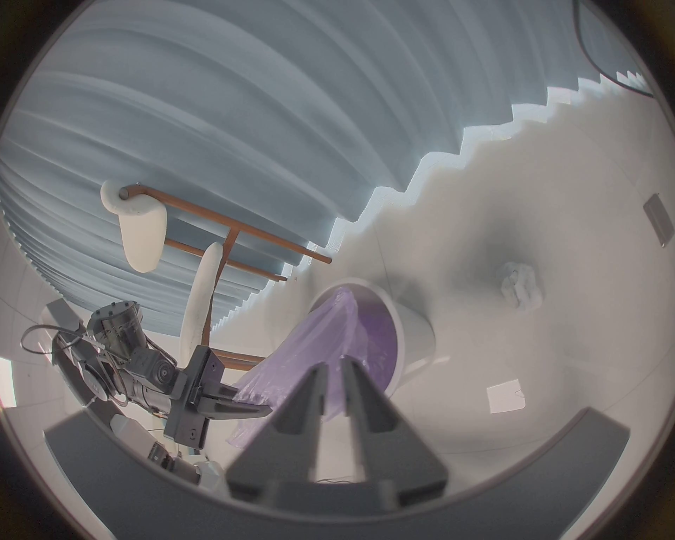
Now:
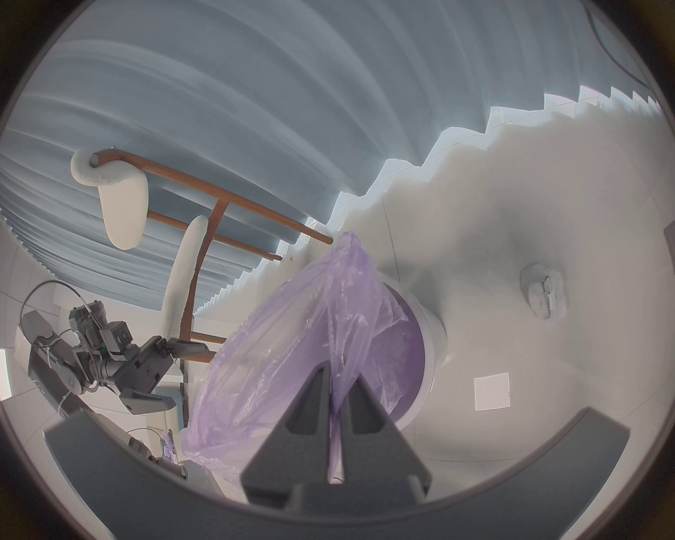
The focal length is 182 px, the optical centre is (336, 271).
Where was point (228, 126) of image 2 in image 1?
[237, 166]
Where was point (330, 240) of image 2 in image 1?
[329, 260]
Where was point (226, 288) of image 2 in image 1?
[235, 309]
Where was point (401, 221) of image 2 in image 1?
[390, 240]
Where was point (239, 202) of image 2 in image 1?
[248, 230]
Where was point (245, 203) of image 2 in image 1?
[254, 231]
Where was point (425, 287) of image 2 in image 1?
[413, 294]
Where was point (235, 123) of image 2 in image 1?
[242, 163]
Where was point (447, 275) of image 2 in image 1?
[430, 283]
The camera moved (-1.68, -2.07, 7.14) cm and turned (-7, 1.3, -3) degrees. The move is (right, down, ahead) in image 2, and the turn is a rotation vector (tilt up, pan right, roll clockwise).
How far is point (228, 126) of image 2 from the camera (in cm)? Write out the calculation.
Same point in image 1: (237, 166)
Lens distortion: too large to triangulate
Estimated depth ≈ 35.1 cm
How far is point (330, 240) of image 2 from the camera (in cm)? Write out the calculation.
Same point in image 1: (329, 260)
Lens distortion: small
Without the rotation = (329, 260) rotated by (7, -1.3, 3) degrees = (326, 237)
Parallax in x = 326 - 330 = -4 px, too small to triangulate
Estimated depth ≈ 66.1 cm
